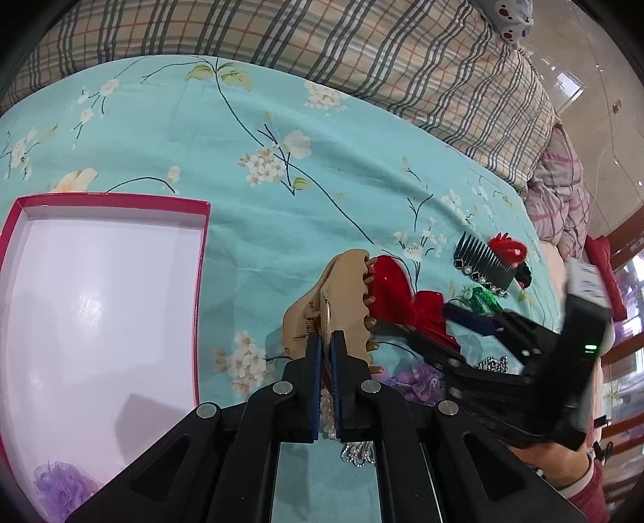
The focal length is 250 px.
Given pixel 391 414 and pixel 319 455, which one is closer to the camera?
pixel 391 414

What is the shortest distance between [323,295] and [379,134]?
309mm

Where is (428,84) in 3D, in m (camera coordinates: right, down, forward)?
(0.218, -0.397, 0.381)

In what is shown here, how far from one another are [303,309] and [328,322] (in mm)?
23

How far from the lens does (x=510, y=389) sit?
0.140m

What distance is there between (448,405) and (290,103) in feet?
1.140

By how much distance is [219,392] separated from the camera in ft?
0.518

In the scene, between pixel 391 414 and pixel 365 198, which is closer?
pixel 391 414

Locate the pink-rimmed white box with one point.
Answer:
[197, 258]

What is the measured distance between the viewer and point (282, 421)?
6.5 cm

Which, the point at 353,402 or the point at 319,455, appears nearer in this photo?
the point at 353,402

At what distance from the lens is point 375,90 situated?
0.376 metres

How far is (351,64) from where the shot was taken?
0.322 m

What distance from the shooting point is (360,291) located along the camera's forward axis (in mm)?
154

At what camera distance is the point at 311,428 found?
0.063 metres

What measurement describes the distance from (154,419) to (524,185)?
1.069 m

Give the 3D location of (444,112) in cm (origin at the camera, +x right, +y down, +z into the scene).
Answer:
(27.6, -37.3, 44.3)

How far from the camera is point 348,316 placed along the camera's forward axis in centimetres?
14.0
